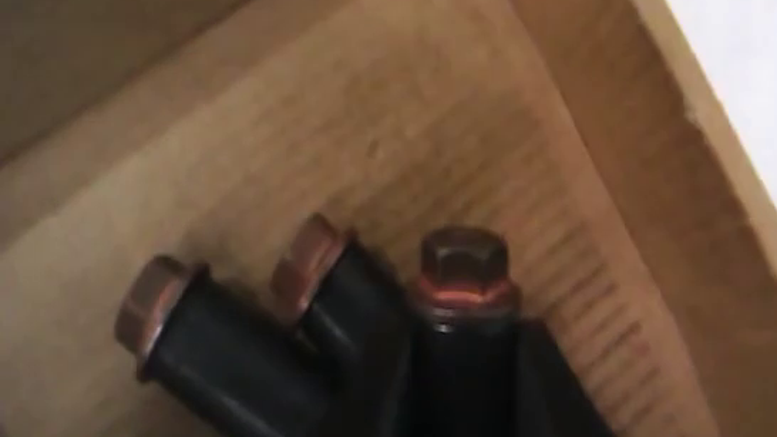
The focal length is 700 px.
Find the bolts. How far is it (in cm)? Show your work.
Position in the image: (464, 264)
Edges: (419, 271), (508, 271)
Size in the image = 508 − 419 = 89 px
True size ≈ 1.4 cm
Distance = focal length × true size ÷ size in the image = 700 × 1.4 ÷ 89 = 11.0 cm
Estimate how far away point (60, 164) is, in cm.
18.6
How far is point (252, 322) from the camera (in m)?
0.16
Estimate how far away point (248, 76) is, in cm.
19.4
